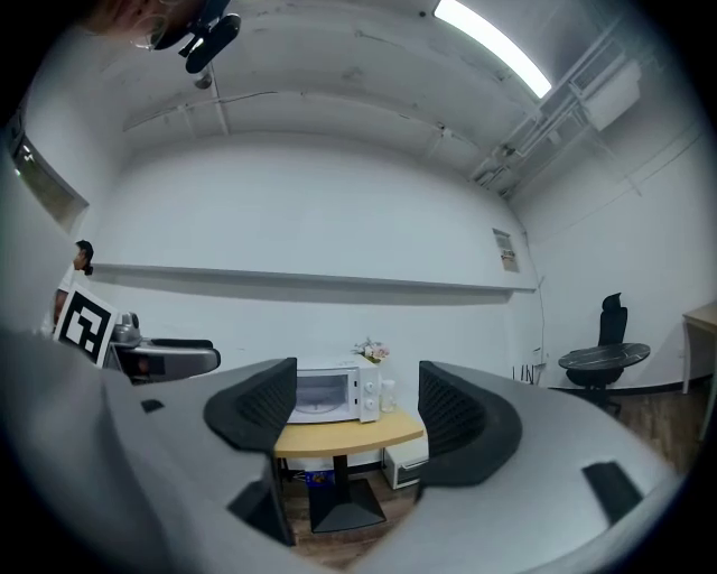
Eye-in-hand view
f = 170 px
The estimated depth of the spot at <268, 303> from the camera is 42 inches.
In camera coordinates, the microwave at <326, 394> has a depth of 32 inches.
Between the spot at <517, 305> and the spot at <347, 259>, the one more in the foreground is the spot at <347, 259>.
Measured from the camera, the spot at <233, 358> is 36 inches away.
The estimated distance from the spot at <467, 324> to the spot at <411, 369> is 28 inches.
Relative to the camera, the spot at <411, 369> sits at a depth of 46 inches.
